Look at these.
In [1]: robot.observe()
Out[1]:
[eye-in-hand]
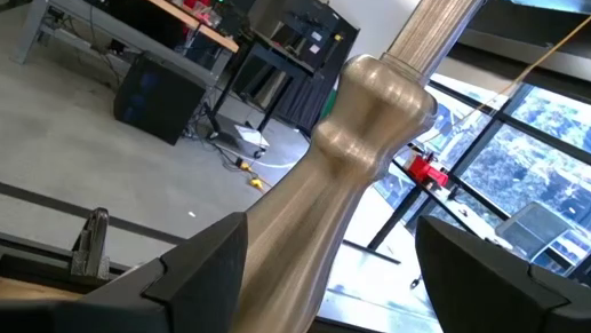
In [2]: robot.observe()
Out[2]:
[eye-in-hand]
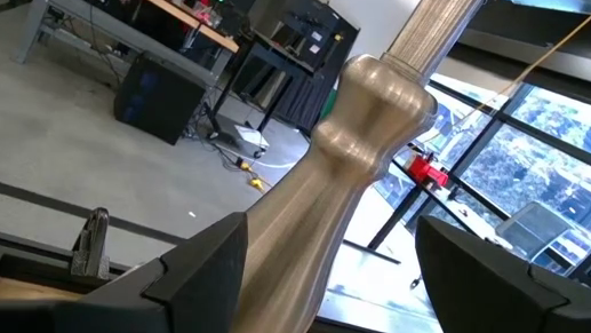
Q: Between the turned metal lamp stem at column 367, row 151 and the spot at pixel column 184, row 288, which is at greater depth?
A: the turned metal lamp stem at column 367, row 151
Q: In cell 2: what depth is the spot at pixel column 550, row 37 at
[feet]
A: approx. 10.9 ft
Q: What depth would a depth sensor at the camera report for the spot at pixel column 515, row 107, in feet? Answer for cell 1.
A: approx. 12.5 ft
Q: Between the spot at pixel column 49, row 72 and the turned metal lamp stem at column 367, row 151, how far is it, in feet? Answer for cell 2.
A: approx. 9.7 ft
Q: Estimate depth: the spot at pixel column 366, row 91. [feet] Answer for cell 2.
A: approx. 0.4 ft
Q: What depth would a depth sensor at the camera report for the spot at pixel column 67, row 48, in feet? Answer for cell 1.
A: approx. 9.8 ft
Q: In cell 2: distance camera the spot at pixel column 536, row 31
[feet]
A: approx. 11.2 ft
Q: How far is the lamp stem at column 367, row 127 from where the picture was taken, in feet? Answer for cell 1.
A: approx. 0.4 ft
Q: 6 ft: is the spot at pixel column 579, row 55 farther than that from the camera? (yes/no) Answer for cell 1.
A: yes
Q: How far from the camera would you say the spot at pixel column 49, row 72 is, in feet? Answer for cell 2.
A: approx. 8.2 ft
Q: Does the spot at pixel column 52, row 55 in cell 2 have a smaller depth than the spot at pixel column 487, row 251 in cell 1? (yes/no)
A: no
